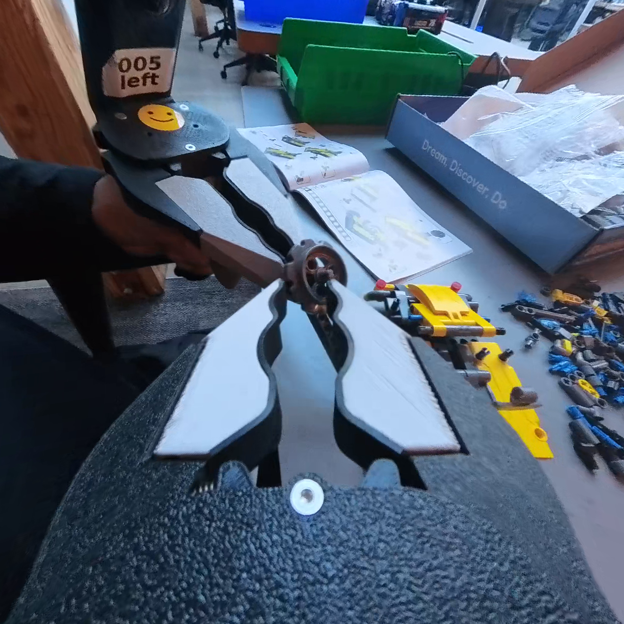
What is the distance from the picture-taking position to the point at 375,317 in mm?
107

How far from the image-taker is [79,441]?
0.161 m

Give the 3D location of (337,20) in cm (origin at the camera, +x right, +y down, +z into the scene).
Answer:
(5.8, -65.3, 65.1)

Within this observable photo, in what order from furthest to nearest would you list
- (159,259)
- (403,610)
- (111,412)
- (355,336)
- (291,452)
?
(159,259), (111,412), (291,452), (355,336), (403,610)

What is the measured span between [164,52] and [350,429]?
0.705 feet

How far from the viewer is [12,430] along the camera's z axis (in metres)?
0.136

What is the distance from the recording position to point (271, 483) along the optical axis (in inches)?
6.74

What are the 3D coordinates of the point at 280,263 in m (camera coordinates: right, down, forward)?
(-0.016, -0.025, 0.154)

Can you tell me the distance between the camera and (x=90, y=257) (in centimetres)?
25.9

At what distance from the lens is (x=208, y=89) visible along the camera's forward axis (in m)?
2.519

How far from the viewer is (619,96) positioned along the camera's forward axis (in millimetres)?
303

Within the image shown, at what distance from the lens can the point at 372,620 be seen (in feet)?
0.127

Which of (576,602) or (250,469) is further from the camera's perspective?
(250,469)

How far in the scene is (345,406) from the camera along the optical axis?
0.073 metres

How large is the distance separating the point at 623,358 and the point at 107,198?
42.4cm

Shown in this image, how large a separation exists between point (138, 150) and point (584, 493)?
32.7 cm

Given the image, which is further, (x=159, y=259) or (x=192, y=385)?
(x=159, y=259)

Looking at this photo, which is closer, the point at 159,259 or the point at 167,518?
the point at 167,518

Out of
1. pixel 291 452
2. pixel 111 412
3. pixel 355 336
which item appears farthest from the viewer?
pixel 111 412

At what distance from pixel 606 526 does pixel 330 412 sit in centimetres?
16.8

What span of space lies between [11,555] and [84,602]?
12.4 cm

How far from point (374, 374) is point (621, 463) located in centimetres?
21.4

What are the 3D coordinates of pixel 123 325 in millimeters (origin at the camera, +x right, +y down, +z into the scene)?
(-648, 48, 988)
